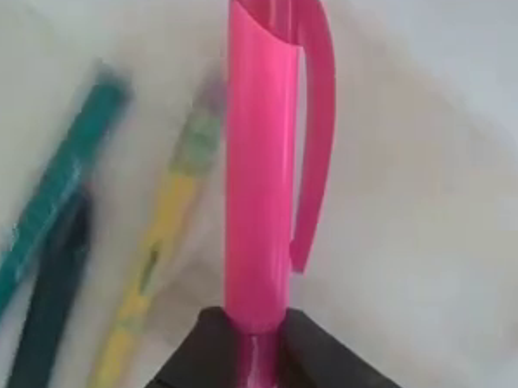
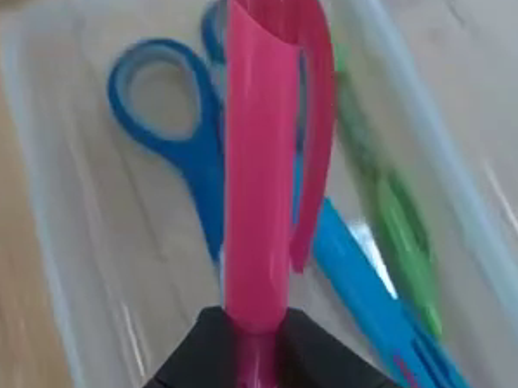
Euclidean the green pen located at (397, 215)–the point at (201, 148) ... 72 mm.
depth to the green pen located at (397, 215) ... 197 mm.
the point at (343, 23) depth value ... 230 mm.
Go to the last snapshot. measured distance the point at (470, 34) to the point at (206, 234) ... 124 mm.
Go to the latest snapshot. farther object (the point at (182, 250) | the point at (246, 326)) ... The point at (182, 250).
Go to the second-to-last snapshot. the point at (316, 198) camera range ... 136 mm.
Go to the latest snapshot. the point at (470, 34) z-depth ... 224 mm.
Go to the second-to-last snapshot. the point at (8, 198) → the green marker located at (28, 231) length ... 9 mm.
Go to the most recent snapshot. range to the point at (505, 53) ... 220 mm.
